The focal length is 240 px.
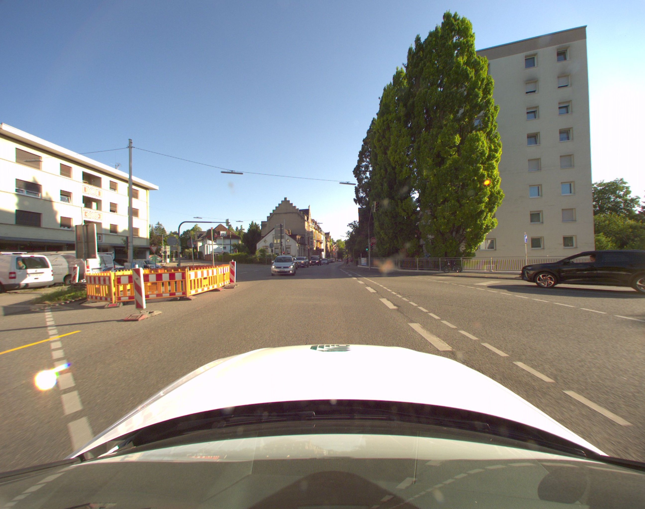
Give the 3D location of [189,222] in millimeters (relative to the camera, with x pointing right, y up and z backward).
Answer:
(-14105, 3083, -24801)

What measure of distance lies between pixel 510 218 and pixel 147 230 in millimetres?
48508

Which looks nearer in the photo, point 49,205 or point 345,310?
point 345,310

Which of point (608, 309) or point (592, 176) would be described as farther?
point (592, 176)

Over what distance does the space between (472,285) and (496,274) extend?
30.8 feet

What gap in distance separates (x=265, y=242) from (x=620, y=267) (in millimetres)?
61555

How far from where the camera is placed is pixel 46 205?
78.3 ft

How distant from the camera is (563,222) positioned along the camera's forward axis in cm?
2482

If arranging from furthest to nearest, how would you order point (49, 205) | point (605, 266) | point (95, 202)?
point (95, 202)
point (49, 205)
point (605, 266)

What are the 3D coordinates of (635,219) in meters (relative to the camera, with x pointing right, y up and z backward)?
(71.31, 7.60, -55.76)

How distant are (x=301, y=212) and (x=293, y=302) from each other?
6900 centimetres

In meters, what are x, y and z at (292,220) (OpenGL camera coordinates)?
(-10.83, 9.99, -75.14)

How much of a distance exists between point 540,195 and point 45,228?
50526 mm

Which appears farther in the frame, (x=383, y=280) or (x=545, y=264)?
(x=383, y=280)

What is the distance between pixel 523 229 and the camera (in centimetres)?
2578

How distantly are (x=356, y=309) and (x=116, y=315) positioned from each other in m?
6.51

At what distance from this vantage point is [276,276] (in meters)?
17.4

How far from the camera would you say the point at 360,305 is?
23.8ft

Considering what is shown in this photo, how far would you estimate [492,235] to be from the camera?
26.6 m

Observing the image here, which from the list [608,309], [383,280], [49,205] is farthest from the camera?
[49,205]

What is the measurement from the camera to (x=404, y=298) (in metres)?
8.09

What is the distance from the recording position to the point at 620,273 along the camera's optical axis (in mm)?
9148

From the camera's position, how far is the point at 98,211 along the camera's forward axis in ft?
95.9
